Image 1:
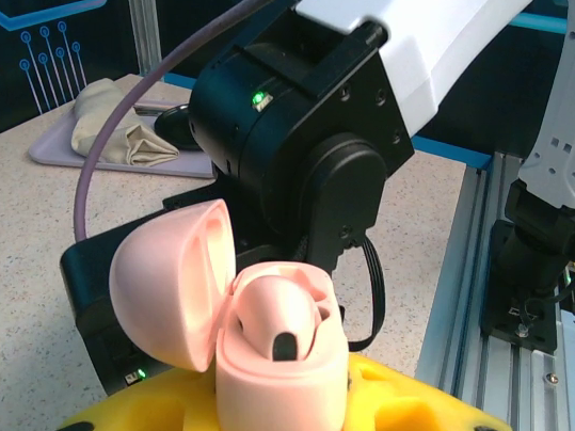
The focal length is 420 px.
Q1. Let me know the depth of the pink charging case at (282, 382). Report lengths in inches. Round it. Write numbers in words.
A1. Two inches

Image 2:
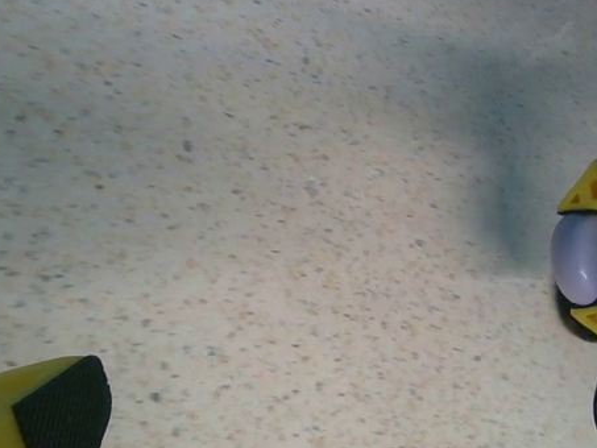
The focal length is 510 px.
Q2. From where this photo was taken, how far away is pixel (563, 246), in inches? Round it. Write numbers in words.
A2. Ten inches

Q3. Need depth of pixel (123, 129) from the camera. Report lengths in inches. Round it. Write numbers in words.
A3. Nine inches

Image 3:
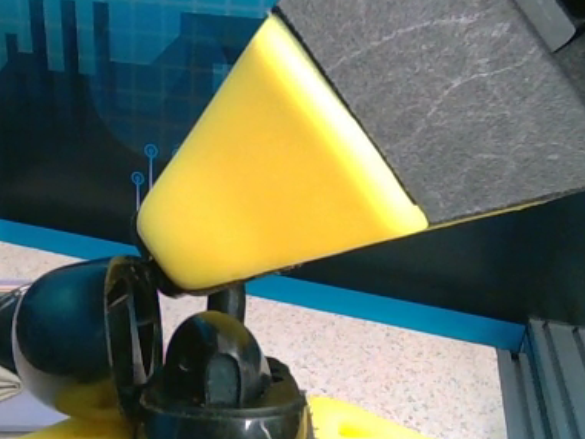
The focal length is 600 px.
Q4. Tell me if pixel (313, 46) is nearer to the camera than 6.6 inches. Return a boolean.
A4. True

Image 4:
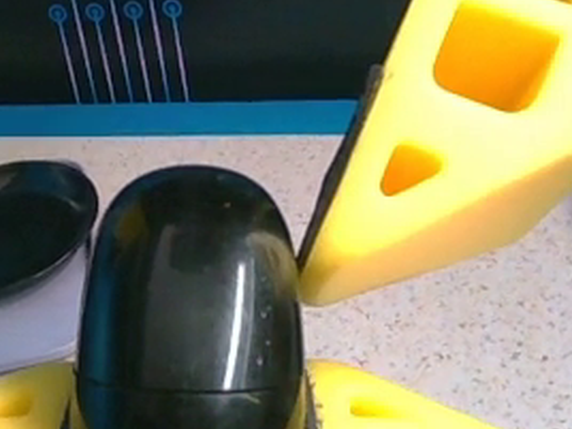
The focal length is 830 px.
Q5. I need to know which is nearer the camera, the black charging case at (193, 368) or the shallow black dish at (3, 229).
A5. The black charging case

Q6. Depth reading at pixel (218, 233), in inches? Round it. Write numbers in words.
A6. Three inches

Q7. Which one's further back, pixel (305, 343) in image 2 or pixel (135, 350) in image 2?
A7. Pixel (305, 343) in image 2

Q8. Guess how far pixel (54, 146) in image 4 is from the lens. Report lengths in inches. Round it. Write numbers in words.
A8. Twenty-eight inches

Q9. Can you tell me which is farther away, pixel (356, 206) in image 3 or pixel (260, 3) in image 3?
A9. Pixel (260, 3) in image 3

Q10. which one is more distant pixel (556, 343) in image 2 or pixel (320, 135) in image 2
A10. Pixel (556, 343) in image 2

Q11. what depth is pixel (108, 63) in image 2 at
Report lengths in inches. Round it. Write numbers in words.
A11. Nine inches

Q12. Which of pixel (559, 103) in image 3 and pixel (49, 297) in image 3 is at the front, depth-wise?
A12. Pixel (49, 297) in image 3

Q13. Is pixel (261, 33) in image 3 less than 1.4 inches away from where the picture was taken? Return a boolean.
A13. False

